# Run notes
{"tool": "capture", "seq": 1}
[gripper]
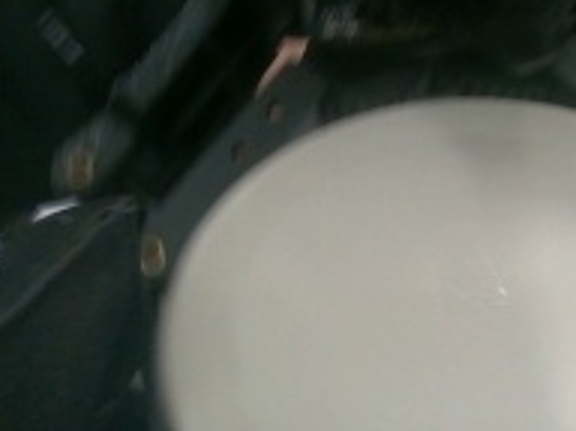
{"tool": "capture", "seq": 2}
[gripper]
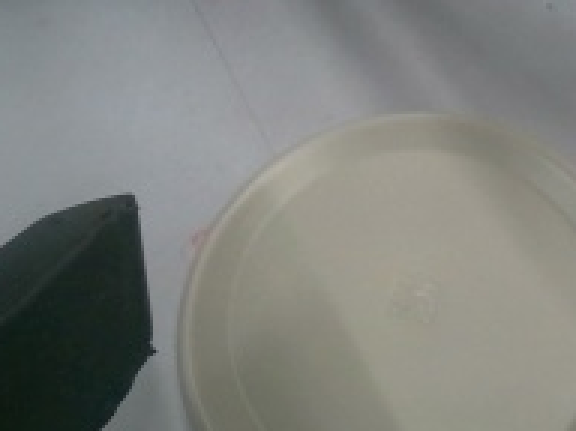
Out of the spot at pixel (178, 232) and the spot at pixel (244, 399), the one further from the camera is the spot at pixel (178, 232).
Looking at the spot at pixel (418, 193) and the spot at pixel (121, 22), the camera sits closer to the spot at pixel (418, 193).
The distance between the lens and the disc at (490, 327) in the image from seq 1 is 7.2 cm.
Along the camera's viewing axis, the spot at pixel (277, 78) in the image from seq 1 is 12.4 cm out.
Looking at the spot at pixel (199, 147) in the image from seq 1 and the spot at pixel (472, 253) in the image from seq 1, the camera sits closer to the spot at pixel (472, 253) in the image from seq 1.
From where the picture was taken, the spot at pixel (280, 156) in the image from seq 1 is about 9.0 cm away.
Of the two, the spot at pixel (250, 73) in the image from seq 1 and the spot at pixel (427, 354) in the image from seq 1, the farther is the spot at pixel (250, 73) in the image from seq 1.
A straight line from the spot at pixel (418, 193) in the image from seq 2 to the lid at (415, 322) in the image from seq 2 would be 2.9 cm long.
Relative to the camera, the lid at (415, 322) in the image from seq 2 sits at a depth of 12.7 cm.
